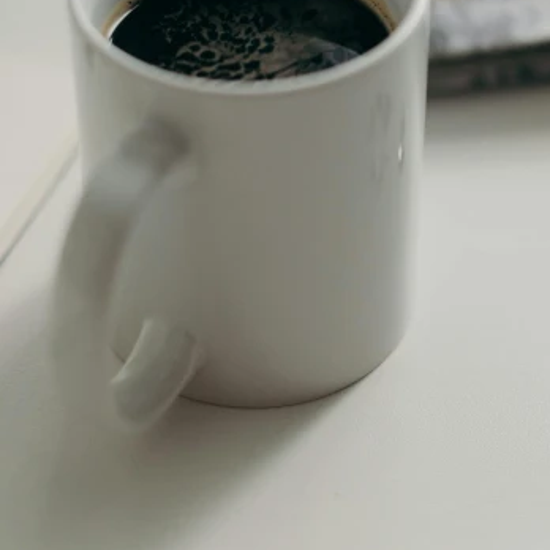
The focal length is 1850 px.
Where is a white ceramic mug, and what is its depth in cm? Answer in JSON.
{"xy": [239, 176], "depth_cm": 40.8}
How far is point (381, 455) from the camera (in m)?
0.445
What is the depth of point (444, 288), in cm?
48.7
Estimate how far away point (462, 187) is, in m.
0.520
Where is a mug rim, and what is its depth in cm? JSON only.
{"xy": [255, 87], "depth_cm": 39.7}
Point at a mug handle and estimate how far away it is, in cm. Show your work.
Pixel: (98, 277)
Edge pixels: (117, 419), (133, 131)
Apparent size = √((133 − 117)² + (419 − 131)²) = 288 px
Real size ≈ 6.2 cm
Depth = focal length × real size ÷ apparent size = 1850 × 6.2 ÷ 288 = 39.8 cm
